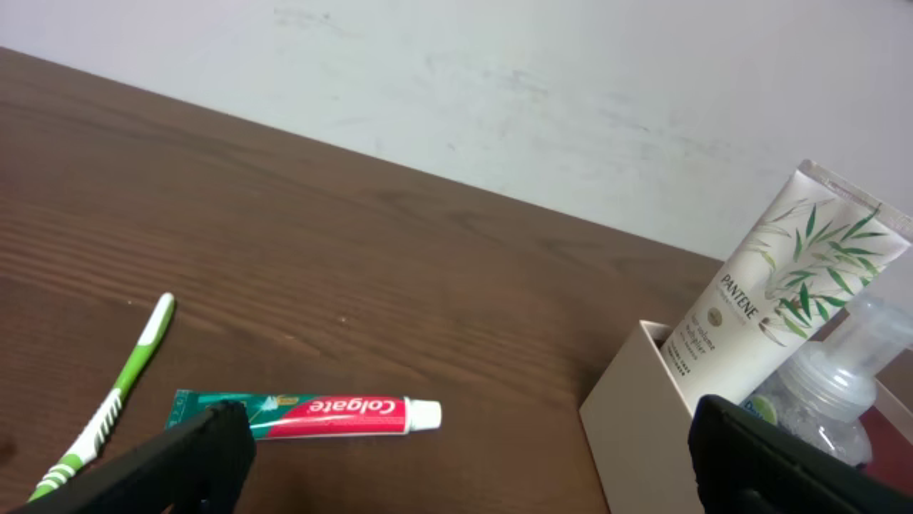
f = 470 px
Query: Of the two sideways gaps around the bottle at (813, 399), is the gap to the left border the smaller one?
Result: No.
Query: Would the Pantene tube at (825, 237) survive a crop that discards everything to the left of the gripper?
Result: Yes.
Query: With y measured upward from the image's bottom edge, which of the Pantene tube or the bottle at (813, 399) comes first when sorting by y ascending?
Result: The bottle.
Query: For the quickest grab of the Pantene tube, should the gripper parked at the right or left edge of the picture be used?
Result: Right.
